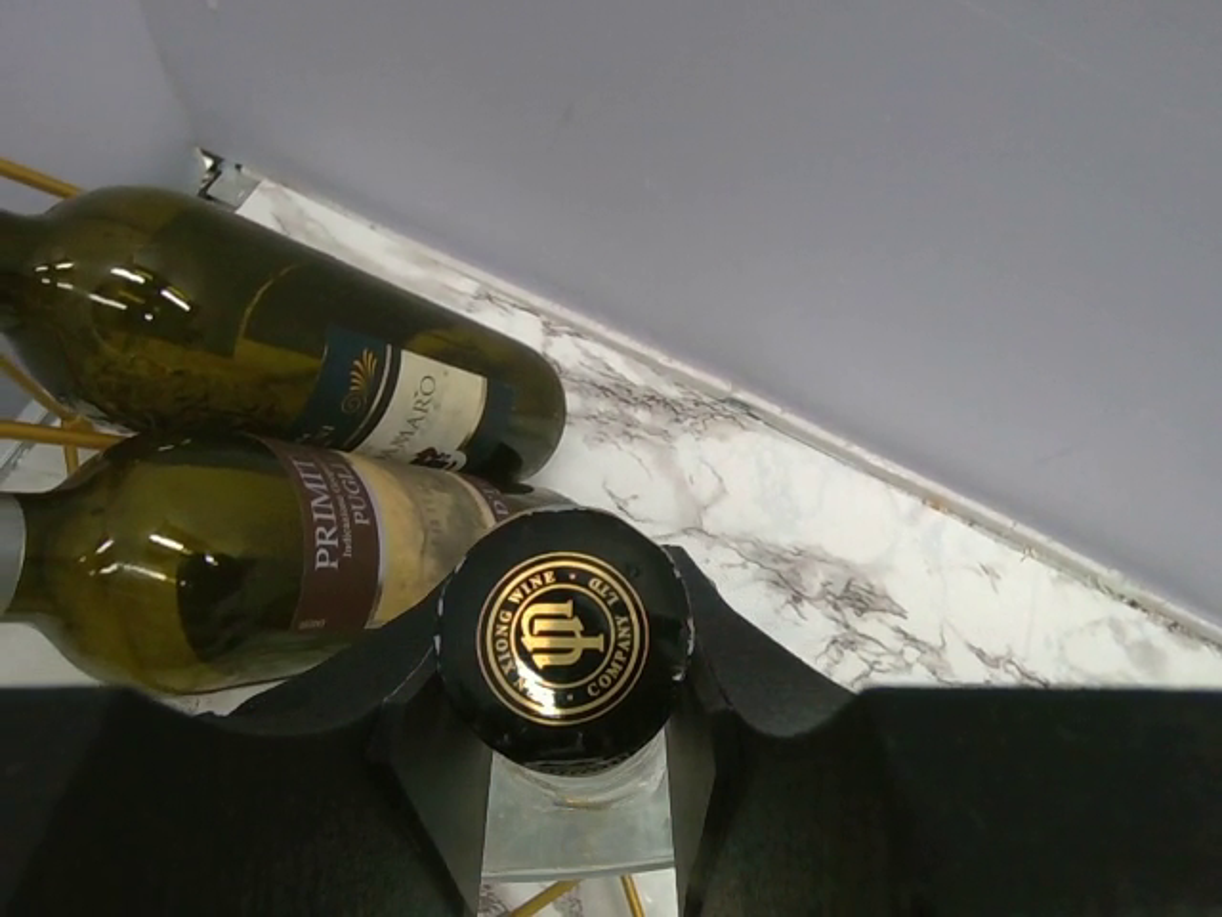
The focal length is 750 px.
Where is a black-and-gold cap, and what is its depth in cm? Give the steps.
Position in the image: (566, 616)
Endpoints: (564, 509), (564, 772)
Apparent size = 772 − 509 = 263 px
Real size ≈ 3.3 cm
Depth = focal length × real size ÷ apparent size = 750 × 3.3 ÷ 263 = 9.4 cm
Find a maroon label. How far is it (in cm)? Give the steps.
Position in the image: (340, 543)
Endpoints: (315, 449), (343, 629)
Apparent size = √((343 − 315)² + (629 − 449)²) = 182 px
Real size ≈ 5.2 cm
Depth = focal length × real size ÷ apparent size = 750 × 5.2 ÷ 182 = 21.4 cm
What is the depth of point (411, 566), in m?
0.228
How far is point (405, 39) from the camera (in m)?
0.326
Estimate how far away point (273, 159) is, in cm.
42.8
